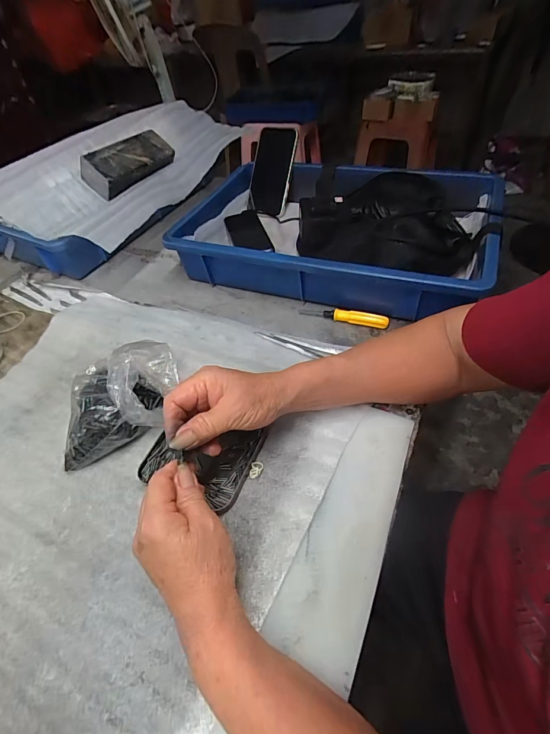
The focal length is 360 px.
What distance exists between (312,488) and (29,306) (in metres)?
0.516

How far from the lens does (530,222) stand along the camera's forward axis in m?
1.625

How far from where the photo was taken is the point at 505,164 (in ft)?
5.848

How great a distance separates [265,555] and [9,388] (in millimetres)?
374

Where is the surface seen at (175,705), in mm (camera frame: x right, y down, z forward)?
(-65, 223, 237)

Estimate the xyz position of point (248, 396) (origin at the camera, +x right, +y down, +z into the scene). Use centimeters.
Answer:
(-2.2, 2.5, 29.9)

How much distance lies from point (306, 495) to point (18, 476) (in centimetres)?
28.9

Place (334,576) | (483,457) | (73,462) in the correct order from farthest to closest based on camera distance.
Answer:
(483,457)
(73,462)
(334,576)

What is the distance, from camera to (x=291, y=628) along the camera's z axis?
0.848ft

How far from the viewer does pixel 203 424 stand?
286 millimetres

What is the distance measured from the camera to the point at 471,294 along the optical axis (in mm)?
380

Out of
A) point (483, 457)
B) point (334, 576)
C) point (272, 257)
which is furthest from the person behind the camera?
point (483, 457)

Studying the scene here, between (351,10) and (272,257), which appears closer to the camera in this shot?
(272,257)

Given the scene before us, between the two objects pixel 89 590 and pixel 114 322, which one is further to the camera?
pixel 114 322

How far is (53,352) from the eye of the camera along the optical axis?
477 mm

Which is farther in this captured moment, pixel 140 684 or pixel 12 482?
pixel 12 482

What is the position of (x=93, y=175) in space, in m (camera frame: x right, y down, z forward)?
(-0.292, -0.308, 0.581)

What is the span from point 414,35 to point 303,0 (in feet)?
1.749

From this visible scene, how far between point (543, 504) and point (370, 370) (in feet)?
0.525

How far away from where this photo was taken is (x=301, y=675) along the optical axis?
0.725 ft

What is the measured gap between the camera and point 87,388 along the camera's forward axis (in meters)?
0.357

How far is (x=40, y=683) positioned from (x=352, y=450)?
0.954 ft

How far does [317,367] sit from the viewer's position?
0.330 m
